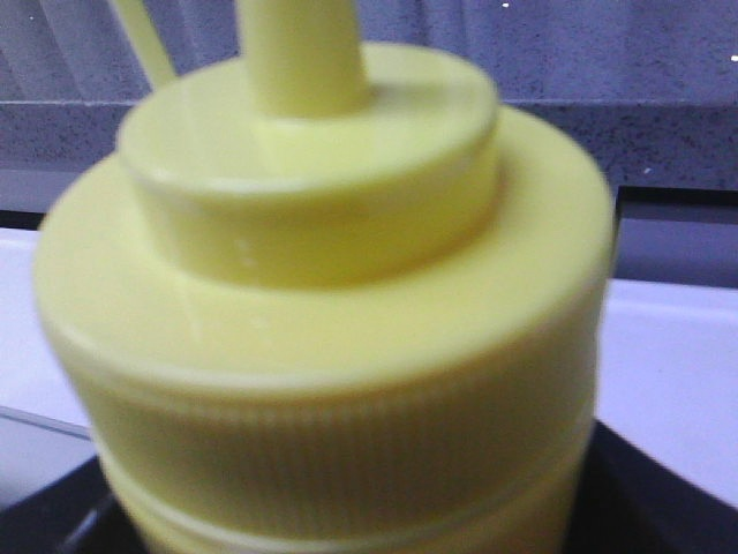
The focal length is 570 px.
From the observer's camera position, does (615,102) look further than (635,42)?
No

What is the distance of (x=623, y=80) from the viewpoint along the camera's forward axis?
258 mm

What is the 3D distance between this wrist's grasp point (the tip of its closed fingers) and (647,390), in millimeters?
167

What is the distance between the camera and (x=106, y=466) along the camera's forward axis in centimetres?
6.3

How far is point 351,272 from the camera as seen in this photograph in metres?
0.05

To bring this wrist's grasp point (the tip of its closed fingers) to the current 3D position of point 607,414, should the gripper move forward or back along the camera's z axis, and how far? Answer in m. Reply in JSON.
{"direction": "forward", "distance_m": 0.113}

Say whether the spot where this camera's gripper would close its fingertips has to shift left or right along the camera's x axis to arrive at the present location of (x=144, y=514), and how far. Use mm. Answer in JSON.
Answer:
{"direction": "left", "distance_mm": 26}

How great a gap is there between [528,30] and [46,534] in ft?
1.15

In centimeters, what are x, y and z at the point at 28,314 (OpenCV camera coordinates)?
(-19.6, 3.0, 33.4)

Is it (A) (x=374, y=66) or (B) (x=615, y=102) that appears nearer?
(A) (x=374, y=66)

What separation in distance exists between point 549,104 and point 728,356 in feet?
0.43

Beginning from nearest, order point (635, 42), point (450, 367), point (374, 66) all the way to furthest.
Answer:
1. point (450, 367)
2. point (374, 66)
3. point (635, 42)

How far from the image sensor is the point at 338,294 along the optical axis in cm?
4.6

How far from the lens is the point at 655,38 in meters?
0.30

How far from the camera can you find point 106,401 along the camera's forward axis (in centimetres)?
5.0

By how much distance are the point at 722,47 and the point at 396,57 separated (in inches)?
11.07

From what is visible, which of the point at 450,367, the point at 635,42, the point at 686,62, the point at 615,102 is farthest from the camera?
the point at 635,42

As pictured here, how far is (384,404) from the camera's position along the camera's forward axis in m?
0.04

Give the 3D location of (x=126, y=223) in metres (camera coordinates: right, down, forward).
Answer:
(-0.025, -0.004, 0.061)

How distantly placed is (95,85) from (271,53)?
13.72 inches

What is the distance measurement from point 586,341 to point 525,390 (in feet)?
0.07

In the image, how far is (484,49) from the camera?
319mm

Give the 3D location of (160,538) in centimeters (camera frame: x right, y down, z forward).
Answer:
(-2.2, 2.9, 6.0)

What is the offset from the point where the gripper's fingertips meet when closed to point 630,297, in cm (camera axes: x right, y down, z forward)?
(12.8, -1.5, 16.6)

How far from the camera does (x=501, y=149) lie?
0.07 meters

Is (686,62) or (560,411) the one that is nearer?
(560,411)
